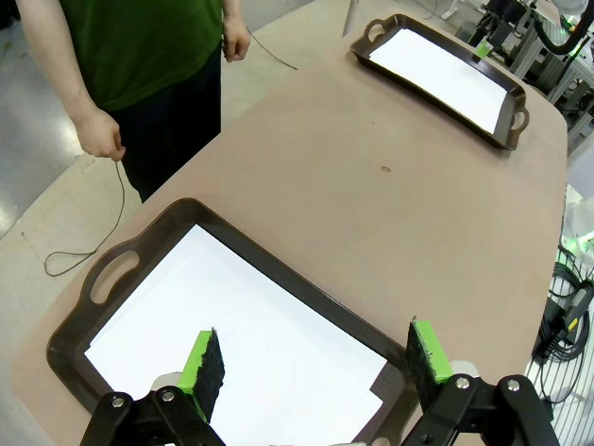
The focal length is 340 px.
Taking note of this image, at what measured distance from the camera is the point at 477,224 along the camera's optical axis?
0.502m

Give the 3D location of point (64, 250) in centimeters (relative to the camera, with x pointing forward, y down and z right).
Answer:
(124.8, 11.9, -101.2)

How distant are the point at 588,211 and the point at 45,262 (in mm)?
1946

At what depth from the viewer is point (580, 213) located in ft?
2.182

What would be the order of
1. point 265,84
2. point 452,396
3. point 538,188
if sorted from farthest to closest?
point 265,84, point 538,188, point 452,396

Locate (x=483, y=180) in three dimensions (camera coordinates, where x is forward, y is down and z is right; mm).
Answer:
(547, -76, 334)

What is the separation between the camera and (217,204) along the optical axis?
1.501 feet

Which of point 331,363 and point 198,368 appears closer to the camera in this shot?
point 198,368

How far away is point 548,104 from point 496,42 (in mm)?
297

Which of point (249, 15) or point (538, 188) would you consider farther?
point (249, 15)

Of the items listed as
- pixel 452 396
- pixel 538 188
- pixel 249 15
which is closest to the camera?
pixel 452 396

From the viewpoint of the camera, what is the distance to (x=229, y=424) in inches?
13.00

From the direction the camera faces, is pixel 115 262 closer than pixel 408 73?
Yes

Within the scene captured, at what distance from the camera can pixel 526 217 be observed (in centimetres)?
52.7

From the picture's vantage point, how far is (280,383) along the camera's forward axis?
0.360 metres

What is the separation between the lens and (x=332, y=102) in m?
0.575

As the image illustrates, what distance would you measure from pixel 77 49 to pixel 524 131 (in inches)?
34.98

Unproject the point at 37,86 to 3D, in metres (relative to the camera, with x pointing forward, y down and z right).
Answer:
(1.640, -0.898, -1.691)

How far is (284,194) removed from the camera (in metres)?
0.478

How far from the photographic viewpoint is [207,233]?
43.0 cm

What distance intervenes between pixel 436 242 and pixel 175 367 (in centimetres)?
39.2

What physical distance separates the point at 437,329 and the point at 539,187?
15.77 inches

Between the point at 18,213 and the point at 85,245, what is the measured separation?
0.481 metres
